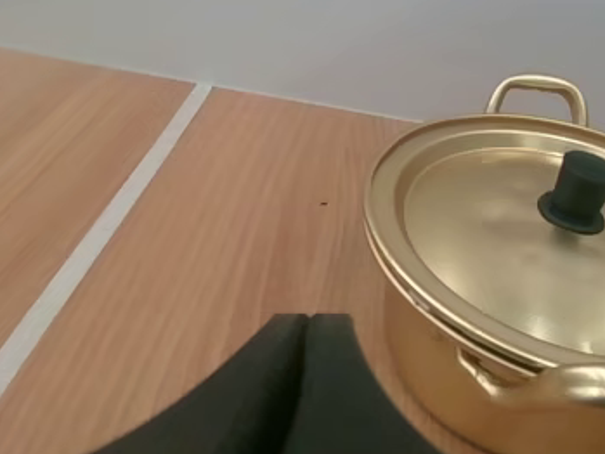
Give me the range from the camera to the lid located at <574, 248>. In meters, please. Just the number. 0.245
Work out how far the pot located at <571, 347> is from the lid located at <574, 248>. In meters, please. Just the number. 0.047
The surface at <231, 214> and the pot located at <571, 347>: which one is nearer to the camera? pot located at <571, 347>
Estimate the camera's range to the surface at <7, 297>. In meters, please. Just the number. 0.311
